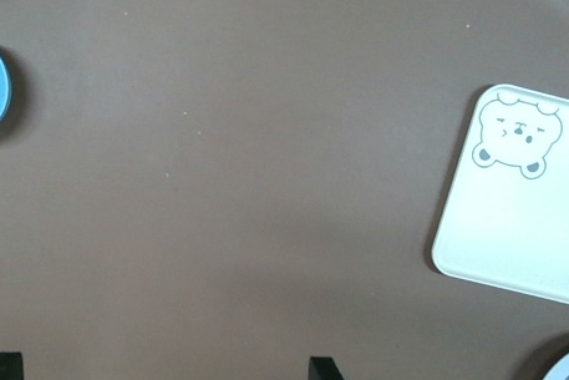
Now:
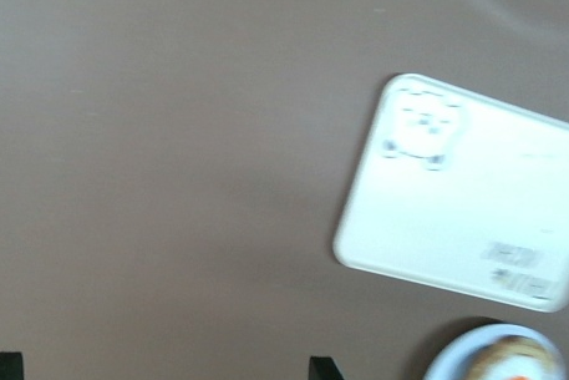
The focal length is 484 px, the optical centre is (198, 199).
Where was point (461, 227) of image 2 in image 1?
[565, 236]
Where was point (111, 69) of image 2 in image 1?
[215, 92]
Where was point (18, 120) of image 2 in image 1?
[133, 140]
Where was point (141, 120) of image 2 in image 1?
[242, 137]
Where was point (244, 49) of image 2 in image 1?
[337, 68]
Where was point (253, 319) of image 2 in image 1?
[350, 327]
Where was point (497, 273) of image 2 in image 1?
out of view
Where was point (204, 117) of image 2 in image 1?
[301, 133]
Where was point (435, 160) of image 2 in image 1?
[532, 168]
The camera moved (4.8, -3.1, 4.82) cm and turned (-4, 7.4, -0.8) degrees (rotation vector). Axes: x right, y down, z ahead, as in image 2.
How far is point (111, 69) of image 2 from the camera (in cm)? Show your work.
Same point in image 1: (215, 92)
Lens distortion: small
With the camera's turn undone = (215, 92) rotated by (4, -7.4, 0.8) degrees = (154, 55)
Disparity in x = 154 − 111 = 43 px
Pixels from centre = 154 − 198 = -44 px
Depth = (focal length × move right − pixels from centre × move ahead) ÷ disparity = (484 × 4.8 − (-44) × 4.82) ÷ 43 = (2323.2 − (-212.08)) ÷ 43 = 2535.28 ÷ 43 = 59.0 cm
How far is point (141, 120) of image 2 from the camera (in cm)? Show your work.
Same point in image 1: (242, 137)
Lens distortion: small
With the camera's turn undone = (242, 137) rotated by (4, -7.4, 0.8) degrees = (181, 103)
Disparity in x = 181 − 141 = 40 px
Pixels from centre = 181 − 198 = -17 px
Depth = (focal length × move right − pixels from centre × move ahead) ÷ disparity = (484 × 4.8 − (-17) × 4.82) ÷ 40 = (2323.2 − (-81.94)) ÷ 40 = 2405.14 ÷ 40 = 60.1 cm
